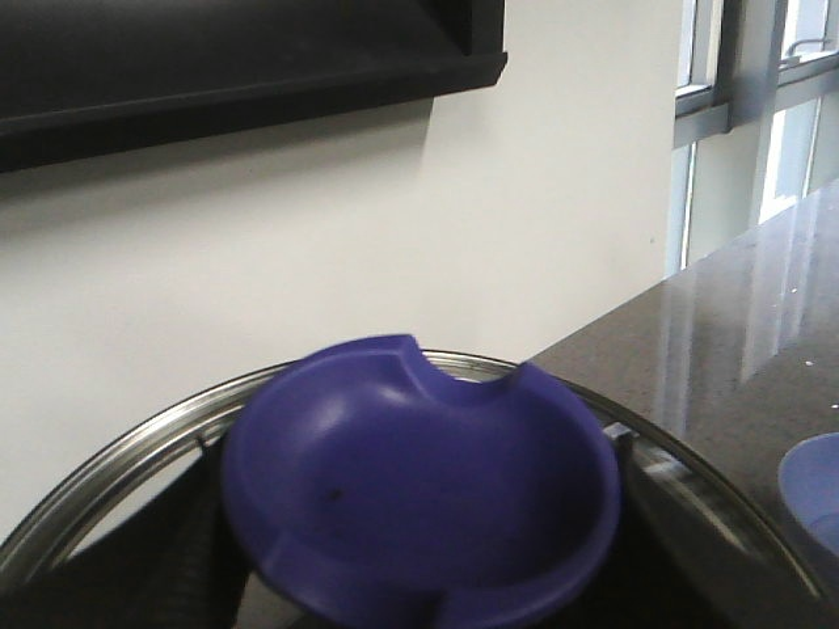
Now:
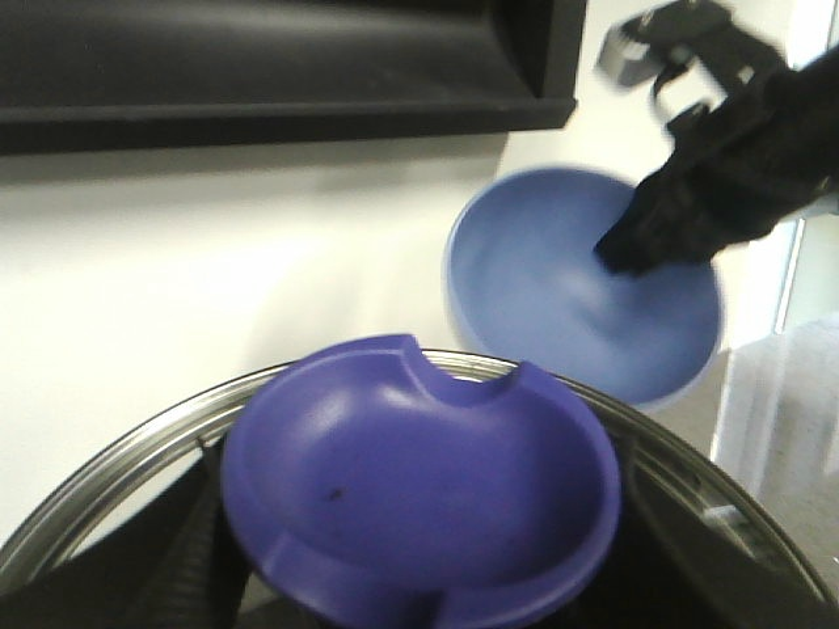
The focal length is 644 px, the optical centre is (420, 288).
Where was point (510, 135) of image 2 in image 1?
[438, 98]
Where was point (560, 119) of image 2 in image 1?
[493, 76]
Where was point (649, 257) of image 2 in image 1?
moved
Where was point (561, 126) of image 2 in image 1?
[494, 83]
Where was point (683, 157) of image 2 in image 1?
moved
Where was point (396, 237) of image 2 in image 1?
[330, 225]
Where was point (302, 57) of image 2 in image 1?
[198, 33]
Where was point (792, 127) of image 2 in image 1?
moved
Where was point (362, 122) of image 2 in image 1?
[283, 105]
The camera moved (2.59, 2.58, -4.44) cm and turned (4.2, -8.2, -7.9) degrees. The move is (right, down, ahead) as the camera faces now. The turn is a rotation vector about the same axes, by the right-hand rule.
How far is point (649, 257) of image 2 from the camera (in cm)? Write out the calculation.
Same point in image 1: it moved, so can't triangulate
Depth ≈ 36.5 cm
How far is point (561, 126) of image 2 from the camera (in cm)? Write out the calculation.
Same point in image 1: (494, 83)
Lens distortion: small
Corrected for the turn = (494, 83) rotated by (-4.2, 8.2, 7.9) degrees = (612, 147)
Shift in x = 612 - 561 = 51 px
Pixels from centre = 612 - 420 = 192 px
Depth = (focal length × move right - pixels from centre × move ahead) / shift = (644 × 2.59 - 192 × (-4.44)) / 51 = (1667.96 - (-852.48)) / 51 = 2520.44 / 51 = 49.4 cm
